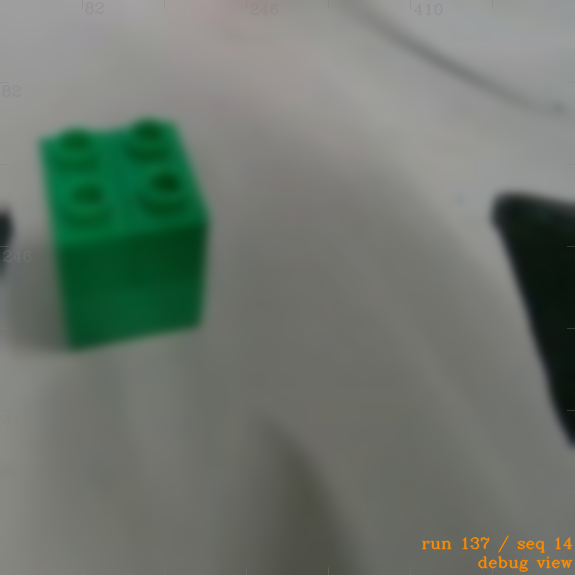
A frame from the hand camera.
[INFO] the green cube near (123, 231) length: 4.7 cm.
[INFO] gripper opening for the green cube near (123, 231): 3.0 cm.
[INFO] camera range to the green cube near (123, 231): 13.5 cm.
